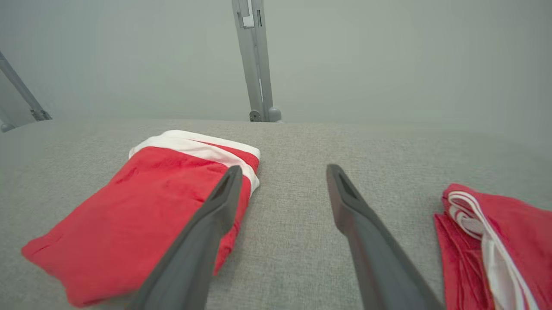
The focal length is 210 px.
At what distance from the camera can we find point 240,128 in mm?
301

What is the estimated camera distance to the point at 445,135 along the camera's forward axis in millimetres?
251

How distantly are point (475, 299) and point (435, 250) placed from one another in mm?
37

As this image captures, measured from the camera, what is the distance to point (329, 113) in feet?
1.961

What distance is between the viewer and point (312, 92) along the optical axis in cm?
56.8

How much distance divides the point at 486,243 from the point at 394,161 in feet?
0.369

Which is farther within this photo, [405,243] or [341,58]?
[341,58]

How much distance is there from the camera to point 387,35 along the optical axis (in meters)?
0.451

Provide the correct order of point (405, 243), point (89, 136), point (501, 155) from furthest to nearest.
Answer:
point (89, 136), point (501, 155), point (405, 243)

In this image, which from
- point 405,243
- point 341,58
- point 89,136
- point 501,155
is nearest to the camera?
point 405,243

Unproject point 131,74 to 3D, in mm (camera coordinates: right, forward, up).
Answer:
(-428, 623, 240)

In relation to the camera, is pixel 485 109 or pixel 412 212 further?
pixel 485 109

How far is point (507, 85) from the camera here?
0.463 metres

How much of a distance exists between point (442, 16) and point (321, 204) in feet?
1.625

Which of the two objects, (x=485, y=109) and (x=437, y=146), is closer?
(x=437, y=146)

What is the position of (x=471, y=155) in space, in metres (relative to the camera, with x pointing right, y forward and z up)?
(0.215, 0.222, -0.001)

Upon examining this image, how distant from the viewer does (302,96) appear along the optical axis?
583 millimetres

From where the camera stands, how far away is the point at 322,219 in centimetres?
17.8

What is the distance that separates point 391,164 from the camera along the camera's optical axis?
0.220m

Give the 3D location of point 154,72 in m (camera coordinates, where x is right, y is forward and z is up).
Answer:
(-0.349, 0.609, 0.238)

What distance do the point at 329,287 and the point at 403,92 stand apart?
534 mm

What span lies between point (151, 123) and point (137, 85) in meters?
0.401

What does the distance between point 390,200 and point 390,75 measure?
429mm
